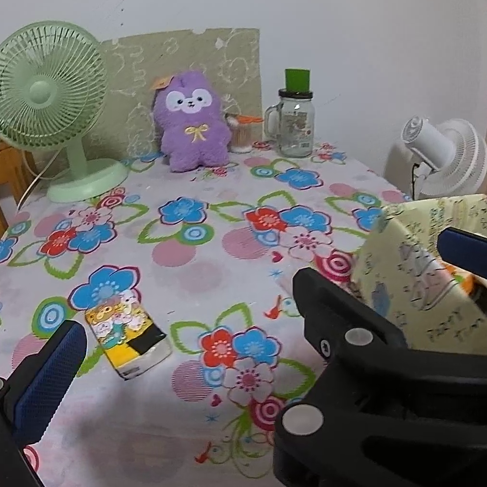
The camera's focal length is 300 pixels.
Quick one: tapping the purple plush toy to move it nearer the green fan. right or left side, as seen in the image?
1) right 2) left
1

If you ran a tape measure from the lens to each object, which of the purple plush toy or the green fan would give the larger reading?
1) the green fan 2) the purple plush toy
2

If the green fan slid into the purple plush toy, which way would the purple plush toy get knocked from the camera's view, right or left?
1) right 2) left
1

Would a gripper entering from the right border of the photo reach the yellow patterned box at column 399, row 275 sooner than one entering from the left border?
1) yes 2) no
1

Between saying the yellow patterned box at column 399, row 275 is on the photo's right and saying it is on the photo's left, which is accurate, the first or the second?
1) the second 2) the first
2

